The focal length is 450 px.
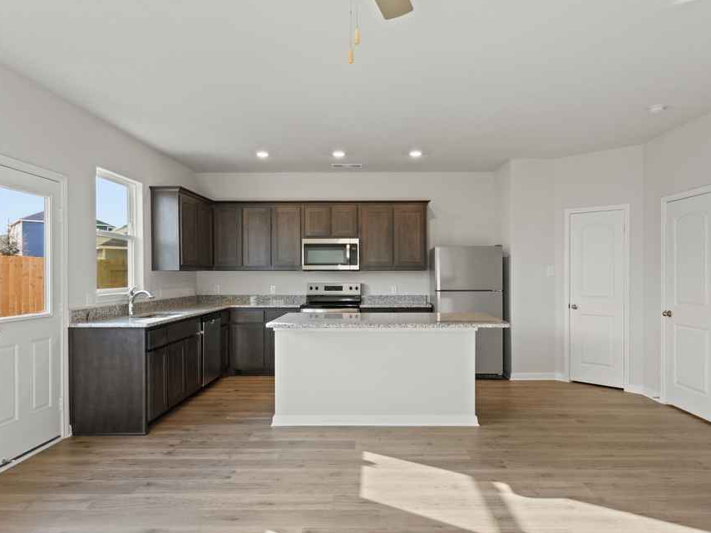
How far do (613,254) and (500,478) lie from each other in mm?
3266

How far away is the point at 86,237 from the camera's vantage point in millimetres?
3709

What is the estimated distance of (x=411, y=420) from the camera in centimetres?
374

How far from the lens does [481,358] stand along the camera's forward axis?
5.39 metres

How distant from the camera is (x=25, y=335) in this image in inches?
120

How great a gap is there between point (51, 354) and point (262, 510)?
2048 mm

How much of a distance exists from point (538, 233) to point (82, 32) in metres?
4.75

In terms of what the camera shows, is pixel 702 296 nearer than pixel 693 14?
No

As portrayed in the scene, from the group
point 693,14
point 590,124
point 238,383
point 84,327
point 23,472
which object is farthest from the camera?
point 238,383

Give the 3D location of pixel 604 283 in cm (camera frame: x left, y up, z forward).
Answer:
(-274, -19, 503)

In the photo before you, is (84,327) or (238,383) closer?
(84,327)

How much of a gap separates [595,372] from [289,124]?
13.8 feet

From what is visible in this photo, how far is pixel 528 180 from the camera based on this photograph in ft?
17.7

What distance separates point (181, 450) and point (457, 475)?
1909 millimetres

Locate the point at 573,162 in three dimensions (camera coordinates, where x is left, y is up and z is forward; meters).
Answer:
(-2.49, 1.19, 5.23)

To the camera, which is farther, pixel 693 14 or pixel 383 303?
pixel 383 303

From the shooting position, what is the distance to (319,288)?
6.08 metres

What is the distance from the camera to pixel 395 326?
11.5ft

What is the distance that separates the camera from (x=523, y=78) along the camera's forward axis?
312 cm

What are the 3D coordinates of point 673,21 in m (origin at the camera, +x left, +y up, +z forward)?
(-1.67, 1.29, 2.40)

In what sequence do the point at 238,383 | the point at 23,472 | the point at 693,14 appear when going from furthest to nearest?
the point at 238,383, the point at 23,472, the point at 693,14

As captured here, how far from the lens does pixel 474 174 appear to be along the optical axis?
613 cm

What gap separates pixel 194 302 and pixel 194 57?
3.67 m
